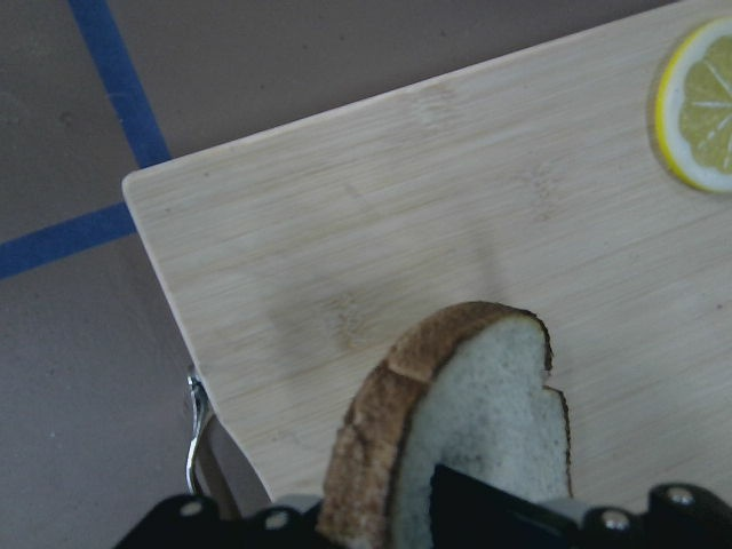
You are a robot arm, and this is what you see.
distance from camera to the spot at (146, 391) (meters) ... 0.173
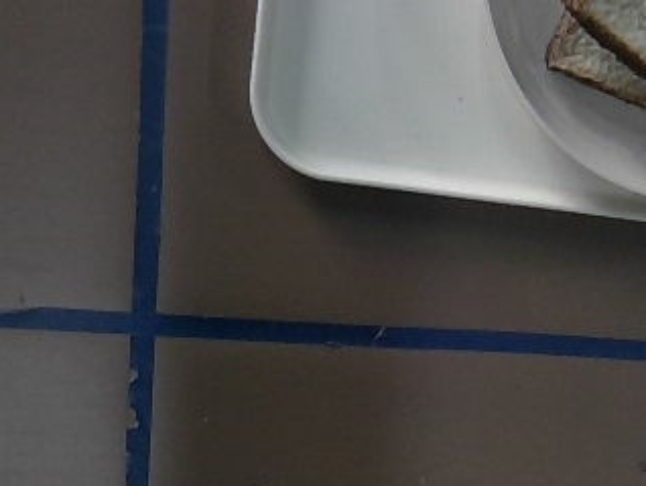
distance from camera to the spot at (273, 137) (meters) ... 0.394
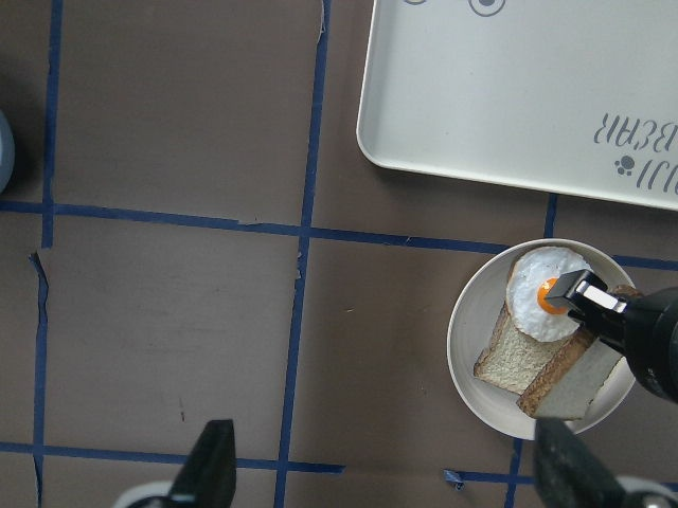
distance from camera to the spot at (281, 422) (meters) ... 0.491
